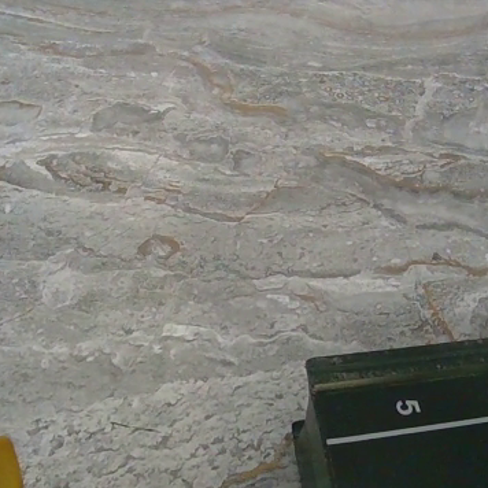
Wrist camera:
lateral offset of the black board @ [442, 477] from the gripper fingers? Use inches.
1.3 inches right.

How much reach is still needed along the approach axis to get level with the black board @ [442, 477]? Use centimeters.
1.1 centimeters.

